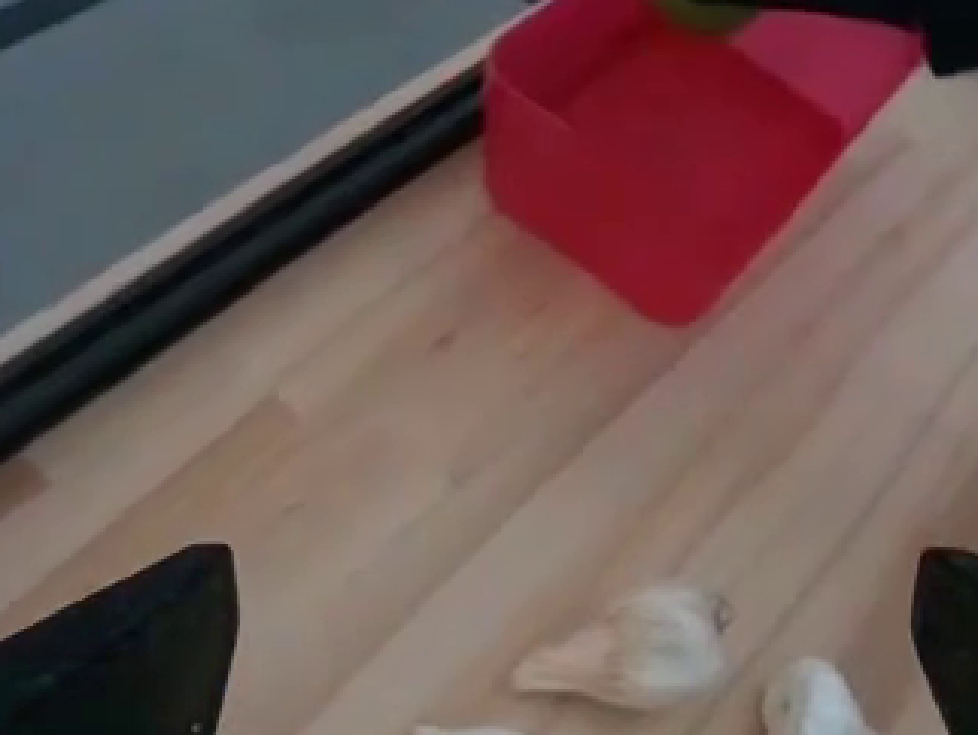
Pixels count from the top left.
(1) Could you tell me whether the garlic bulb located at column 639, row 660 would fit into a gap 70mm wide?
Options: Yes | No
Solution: Yes
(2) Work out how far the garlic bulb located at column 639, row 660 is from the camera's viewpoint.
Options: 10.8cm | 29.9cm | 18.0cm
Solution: 29.9cm
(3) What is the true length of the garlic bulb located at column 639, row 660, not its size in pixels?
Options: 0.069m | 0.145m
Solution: 0.069m
